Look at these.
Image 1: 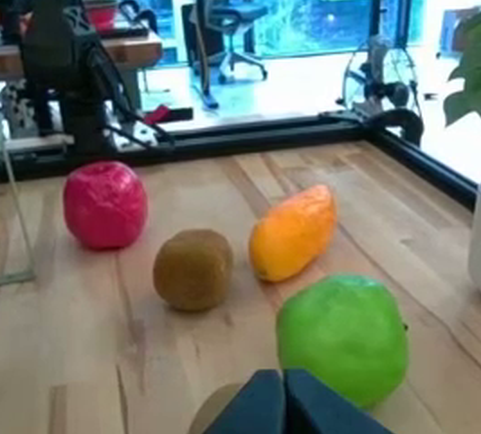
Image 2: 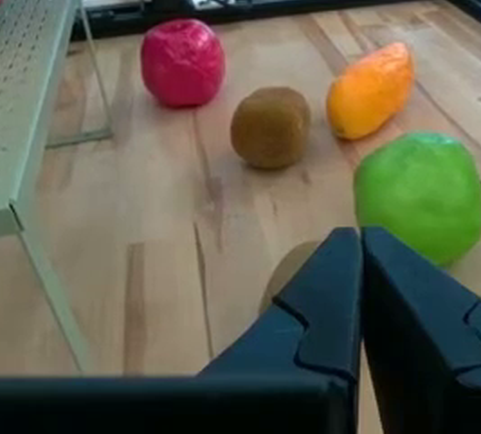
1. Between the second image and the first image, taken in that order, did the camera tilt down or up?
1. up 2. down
1
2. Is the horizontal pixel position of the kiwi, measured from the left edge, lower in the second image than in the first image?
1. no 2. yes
1
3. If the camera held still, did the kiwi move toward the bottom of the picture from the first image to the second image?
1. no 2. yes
1
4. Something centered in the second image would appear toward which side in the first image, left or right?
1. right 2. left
2
